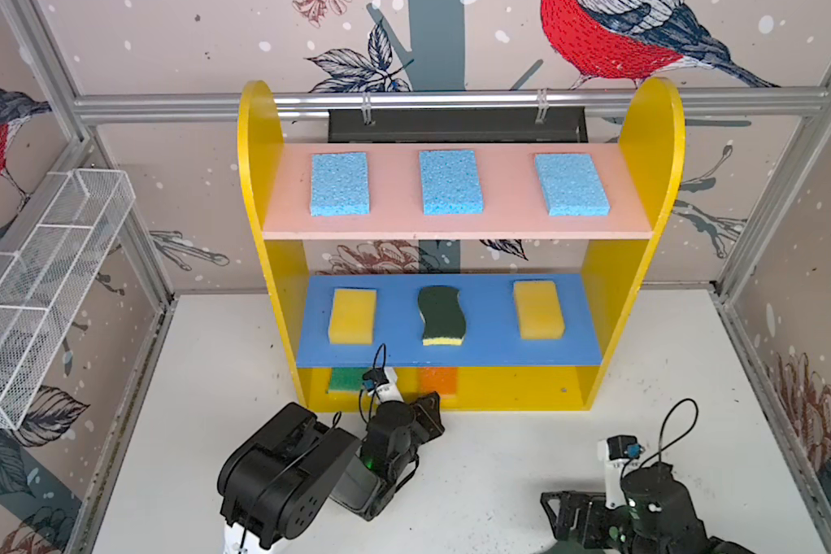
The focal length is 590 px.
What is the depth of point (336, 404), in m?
1.034
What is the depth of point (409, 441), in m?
0.859
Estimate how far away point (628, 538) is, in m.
0.707
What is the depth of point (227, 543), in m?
0.601
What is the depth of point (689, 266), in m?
1.218
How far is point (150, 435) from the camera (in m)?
1.026
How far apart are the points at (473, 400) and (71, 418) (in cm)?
67.1
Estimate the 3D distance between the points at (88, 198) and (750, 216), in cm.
118.2
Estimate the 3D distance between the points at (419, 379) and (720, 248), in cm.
68.4
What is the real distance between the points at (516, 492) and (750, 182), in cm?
71.3
